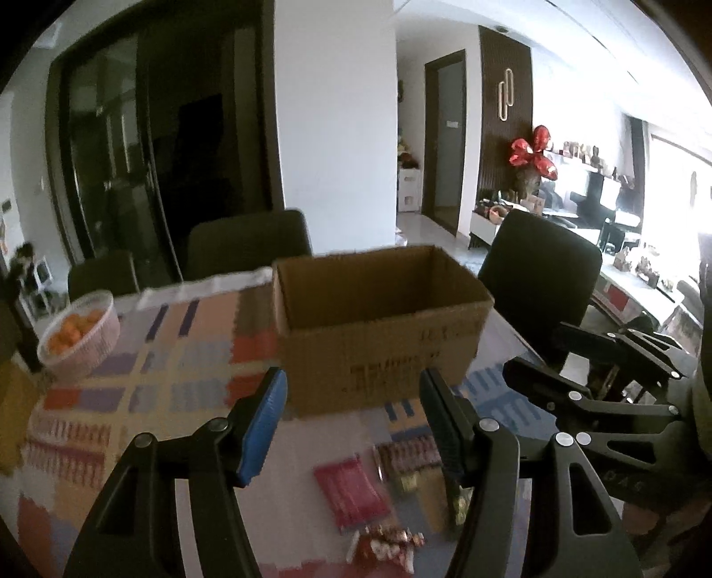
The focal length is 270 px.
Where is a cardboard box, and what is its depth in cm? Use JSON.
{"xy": [339, 358], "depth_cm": 26.5}
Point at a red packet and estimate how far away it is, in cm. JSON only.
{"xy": [354, 500], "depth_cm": 22.4}
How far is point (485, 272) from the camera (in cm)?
83.6
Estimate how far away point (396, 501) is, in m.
0.232
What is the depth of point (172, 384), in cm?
35.9
